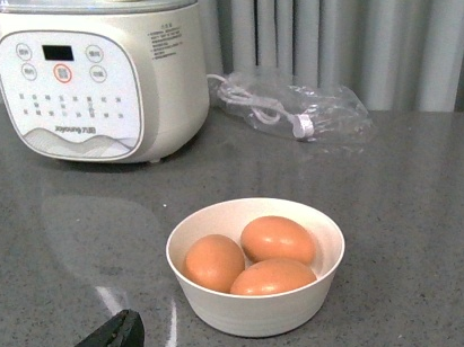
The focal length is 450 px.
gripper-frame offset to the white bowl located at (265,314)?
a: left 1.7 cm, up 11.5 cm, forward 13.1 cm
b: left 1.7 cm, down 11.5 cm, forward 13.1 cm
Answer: b: left 1.7 cm, down 11.5 cm, forward 13.1 cm
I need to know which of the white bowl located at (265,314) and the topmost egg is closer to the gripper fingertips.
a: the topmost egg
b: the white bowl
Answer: b: the white bowl
